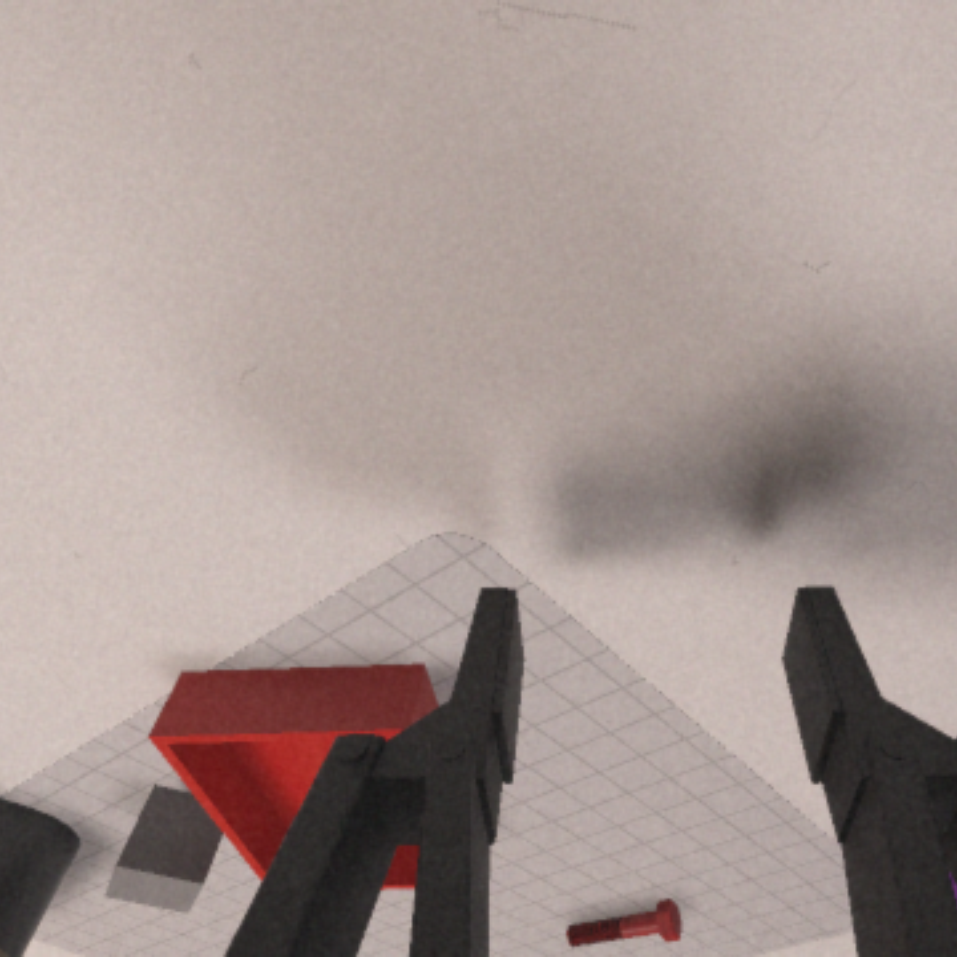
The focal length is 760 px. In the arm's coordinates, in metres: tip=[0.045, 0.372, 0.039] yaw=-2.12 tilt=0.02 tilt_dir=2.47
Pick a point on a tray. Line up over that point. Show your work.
Tray: at (280, 772)
Where the gripper would land: (648, 534)
Error right in the image ≈ -0.110 m
Error up in the image ≈ -0.096 m
Image right, in the arm's axes = (cos(yaw), sin(yaw)) = (cos(-2.12), sin(-2.12)) = (-0.522, -0.853)
Image up, in the arm's axes = (-sin(yaw), cos(yaw)) = (0.853, -0.522)
Move = error right × image right + error up × image up = -0.110 × (-0.522, -0.853) + (-0.096) × (0.853, -0.522) = (-0.024, 0.144) m
Target = tip + move = (0.045, 0.372) + (-0.024, 0.144) = (0.021, 0.516) m
Distance to move = √((-0.024)² + 0.144²) = 0.146 m
Lined up already (within 0.02 m)? 0.146 ≥ 0.02, so no
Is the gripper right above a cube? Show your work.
Cube: at (166, 851)
Where the gripper would land: (648, 534)
Error right in the image ≈ -0.145 m
Error up in the image ≈ -0.113 m
Image right, in the arm's axes = (cos(yaw), sin(yaw)) = (cos(-2.12), sin(-2.12)) = (-0.522, -0.853)
Image up, in the arm's axes = (-sin(yaw), cos(yaw)) = (0.853, -0.522)
Move = error right × image right + error up × image up = -0.145 × (-0.522, -0.853) + (-0.113) × (0.853, -0.522) = (-0.021, 0.183) m
Target = tip + move = (0.045, 0.372) + (-0.021, 0.183) = (0.024, 0.555) m
Distance to move = √((-0.021)² + 0.183²) = 0.184 m
Lined up (within 0.02 m)? 0.184 ≥ 0.02, so no
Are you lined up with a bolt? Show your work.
Bolt: at (628, 926)
Where the gripper would land: (648, 534)
Error right in the image ≈ -0.003 m
Error up in the image ≈ -0.201 m
Image right, in the arm's axes = (cos(yaw), sin(yaw)) = (cos(-2.12), sin(-2.12)) = (-0.522, -0.853)
Image up, in the arm's axes = (-sin(yaw), cos(yaw)) = (0.853, -0.522)
Move = error right × image right + error up × image up = -0.003 × (-0.522, -0.853) + (-0.201) × (0.853, -0.522) = (-0.170, 0.107) m
Target = tip + move = (0.045, 0.372) + (-0.170, 0.107) = (-0.125, 0.479) m
Distance to move = √((-0.170)² + 0.107²) = 0.201 m
Lined up (within 0.02 m)? 0.201 ≥ 0.02, so no
